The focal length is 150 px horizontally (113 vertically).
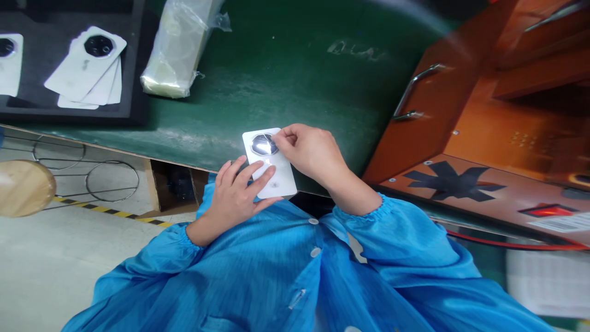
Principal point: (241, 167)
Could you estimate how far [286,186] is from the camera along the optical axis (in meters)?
0.276

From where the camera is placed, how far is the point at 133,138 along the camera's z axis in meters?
0.284

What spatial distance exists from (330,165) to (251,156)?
0.423ft

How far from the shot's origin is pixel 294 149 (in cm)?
21.6

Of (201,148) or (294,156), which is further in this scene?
(201,148)

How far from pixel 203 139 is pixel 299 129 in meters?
0.168

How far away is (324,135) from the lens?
0.660 feet

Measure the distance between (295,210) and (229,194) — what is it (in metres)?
0.191

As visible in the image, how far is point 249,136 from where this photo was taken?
274 millimetres

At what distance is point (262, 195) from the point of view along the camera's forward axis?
277mm

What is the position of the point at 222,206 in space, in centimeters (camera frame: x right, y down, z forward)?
(-3.2, 8.8, 25.4)

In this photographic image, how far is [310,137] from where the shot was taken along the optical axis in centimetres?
20.1

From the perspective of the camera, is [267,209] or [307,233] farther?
[267,209]

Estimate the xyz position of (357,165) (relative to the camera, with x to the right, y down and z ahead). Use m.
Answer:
(0.216, -0.006, 0.273)

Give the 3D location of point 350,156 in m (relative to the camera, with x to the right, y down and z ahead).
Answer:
(0.203, -0.029, 0.273)

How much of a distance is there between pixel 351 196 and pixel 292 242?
142 mm

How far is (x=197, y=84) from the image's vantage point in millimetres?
280

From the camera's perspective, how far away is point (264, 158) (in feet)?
0.907

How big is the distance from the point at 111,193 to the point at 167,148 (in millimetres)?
1151

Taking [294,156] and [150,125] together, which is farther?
[150,125]

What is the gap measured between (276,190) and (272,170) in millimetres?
53
